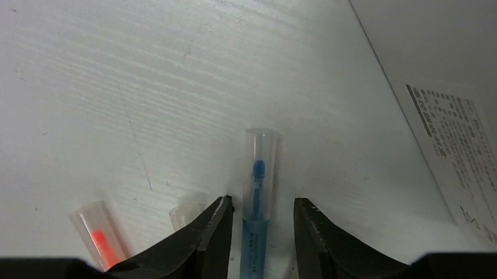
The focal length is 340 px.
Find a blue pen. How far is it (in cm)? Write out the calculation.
Position in the image: (260, 140)
Edges: (241, 245), (265, 247)
Size in the image = √((265 − 241)² + (247 − 245)²) = 24 px
Physical size ≈ 1.1 cm
Depth = focal length × physical size / size in the image = 340 × 1.1 / 24 = 15.6 cm
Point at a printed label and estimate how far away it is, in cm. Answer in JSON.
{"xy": [449, 126], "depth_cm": 10.0}
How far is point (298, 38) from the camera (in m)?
0.133
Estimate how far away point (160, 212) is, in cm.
15.1
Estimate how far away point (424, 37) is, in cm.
8.5
